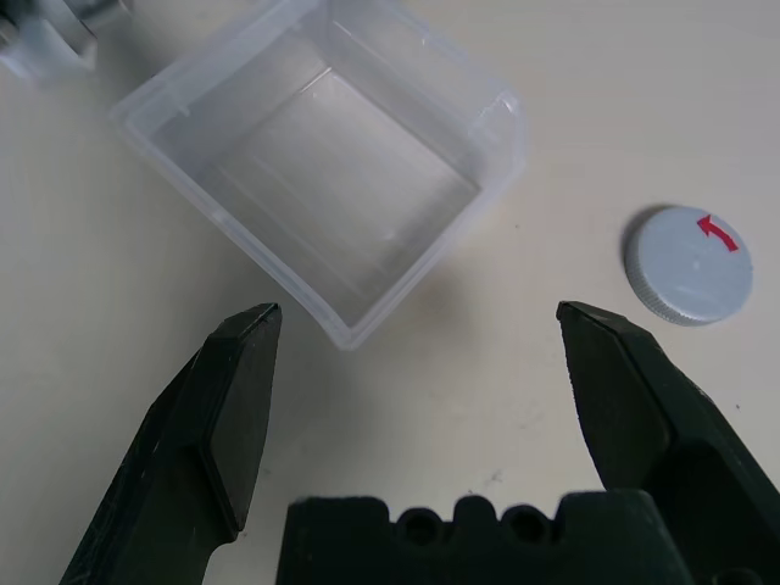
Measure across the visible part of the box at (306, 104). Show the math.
Physical span: about 13.1 cm
Edges: (227, 27), (447, 242)
Span in the image = sqrt((447 - 227)^2 + (242 - 27)^2) = 308 px
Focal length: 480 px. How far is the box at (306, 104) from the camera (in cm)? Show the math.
Distance from the camera = focal length * physical span / span in the image = 480 * 13.1 / 308 = 20.4 cm
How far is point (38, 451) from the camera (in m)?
0.162
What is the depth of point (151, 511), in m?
0.071
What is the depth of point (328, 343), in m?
0.178
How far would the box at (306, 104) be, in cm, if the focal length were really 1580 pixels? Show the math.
Distance from the camera = focal length * physical span / span in the image = 1580 * 13.1 / 308 = 67.2 cm
